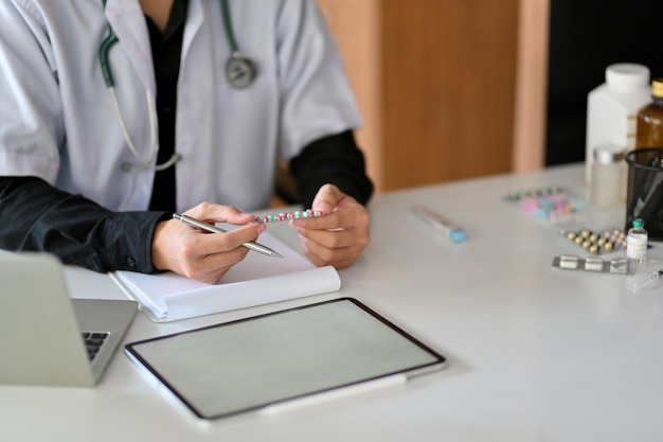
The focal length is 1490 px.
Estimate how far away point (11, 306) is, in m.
1.145
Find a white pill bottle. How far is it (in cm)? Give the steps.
Position in the image: (615, 109)
Endpoints: (587, 182), (635, 64)
Size in pixels = sqrt((635 - 587)^2 + (182 - 64)^2) = 127 px
Real size ≈ 13.4 cm
Depth = focal length * real size / size in pixels = 1490 * 13.4 / 127 = 157.2 cm
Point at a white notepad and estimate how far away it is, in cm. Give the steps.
Position in the image: (232, 285)
Endpoints: (130, 296), (336, 272)
Size in pixels = sqrt((336 - 130)^2 + (296 - 272)^2) = 207 px
Real size ≈ 18.4 cm
Depth = focal length * real size / size in pixels = 1490 * 18.4 / 207 = 132.4 cm
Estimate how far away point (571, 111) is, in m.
1.863
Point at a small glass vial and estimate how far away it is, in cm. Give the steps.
Position in the image: (608, 176)
Endpoints: (606, 207), (610, 144)
Size in pixels = sqrt((610 - 606)^2 + (207 - 144)^2) = 63 px
Real size ≈ 6.5 cm
Depth = focal length * real size / size in pixels = 1490 * 6.5 / 63 = 153.7 cm
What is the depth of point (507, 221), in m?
1.522
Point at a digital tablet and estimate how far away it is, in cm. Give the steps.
Position in the image: (284, 358)
Endpoints: (138, 361), (436, 352)
Size in pixels = sqrt((436 - 138)^2 + (361 - 352)^2) = 298 px
Real size ≈ 24.1 cm
Depth = focal length * real size / size in pixels = 1490 * 24.1 / 298 = 120.5 cm
